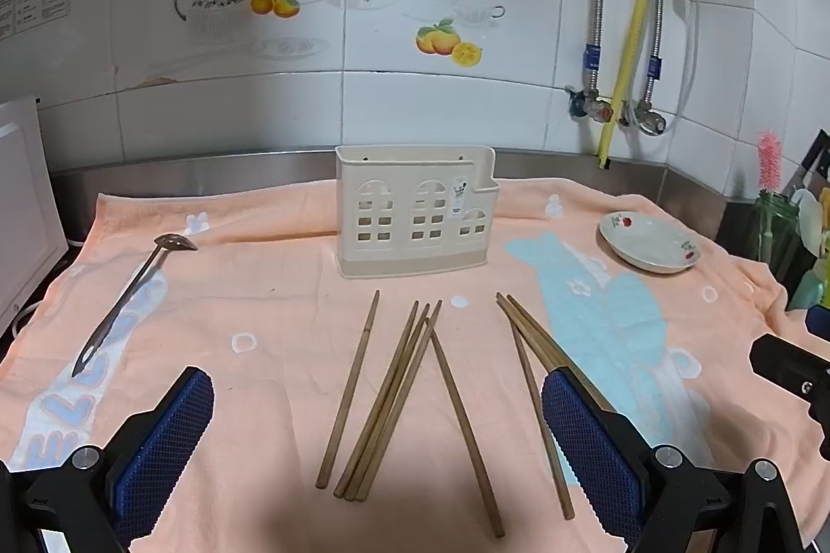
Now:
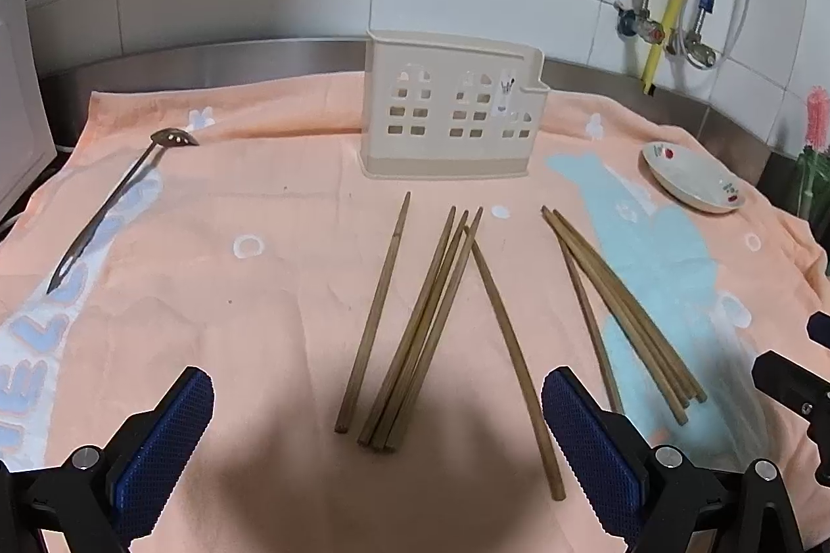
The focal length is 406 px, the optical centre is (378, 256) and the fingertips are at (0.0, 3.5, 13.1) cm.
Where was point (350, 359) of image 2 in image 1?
[327, 434]
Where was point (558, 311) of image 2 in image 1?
[505, 386]
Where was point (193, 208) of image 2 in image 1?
[195, 309]
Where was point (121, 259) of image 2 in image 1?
[137, 351]
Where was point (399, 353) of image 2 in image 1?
[367, 423]
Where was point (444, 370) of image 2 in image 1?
[405, 437]
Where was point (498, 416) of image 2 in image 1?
[449, 472]
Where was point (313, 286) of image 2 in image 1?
[297, 376]
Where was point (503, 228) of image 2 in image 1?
[459, 316]
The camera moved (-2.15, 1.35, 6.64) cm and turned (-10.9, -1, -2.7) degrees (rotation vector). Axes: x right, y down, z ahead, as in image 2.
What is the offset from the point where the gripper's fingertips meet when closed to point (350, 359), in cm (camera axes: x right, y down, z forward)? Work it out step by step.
Match in image 1: (327, 434)
Lens distortion: too large to triangulate
Depth ≈ 24.2 cm
Right of the camera ≈ -1.7 cm
Down from the camera ≈ 6.3 cm
From the fingertips = (right, down, depth) - fingertips = (-1.7, 6.3, 24.2) - (0.0, 3.5, 13.1) = (-1.7, 2.8, 11.1) cm
Would closing now pinch that exact spot? no
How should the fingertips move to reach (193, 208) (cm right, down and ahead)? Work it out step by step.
Match in image 1: (195, 309)
Lens distortion: too large to triangulate
Depth ≈ 33.0 cm
Right of the camera ≈ -16.4 cm
Down from the camera ≈ -4.3 cm
From the fingertips = (right, down, depth) - fingertips = (-16.4, -4.3, 33.0) - (0.0, 3.5, 13.1) = (-16.4, -7.8, 19.9) cm
Would closing now pinch that exact spot? no
